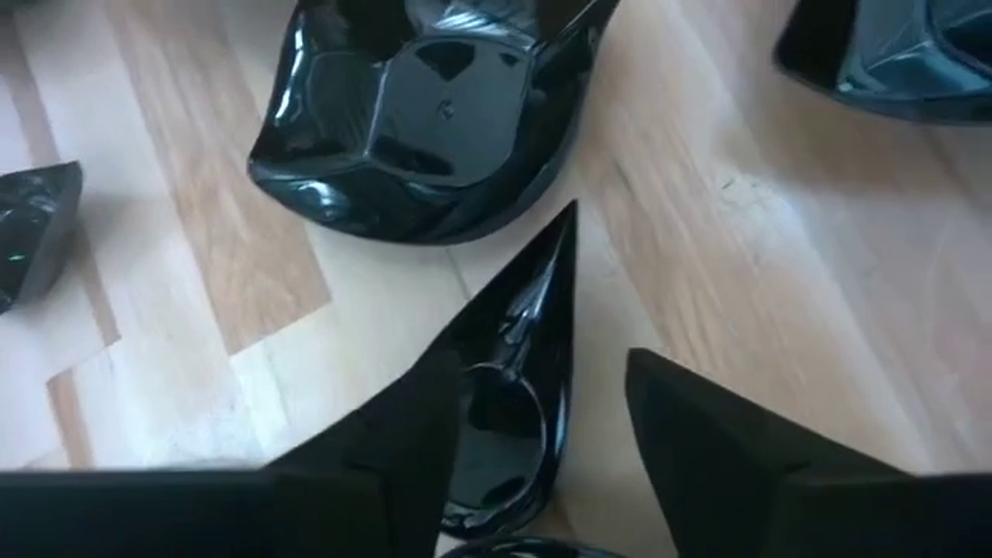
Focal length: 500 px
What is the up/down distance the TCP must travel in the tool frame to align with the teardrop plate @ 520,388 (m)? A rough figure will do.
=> down 0.01 m
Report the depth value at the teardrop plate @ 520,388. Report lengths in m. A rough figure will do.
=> 0.12 m
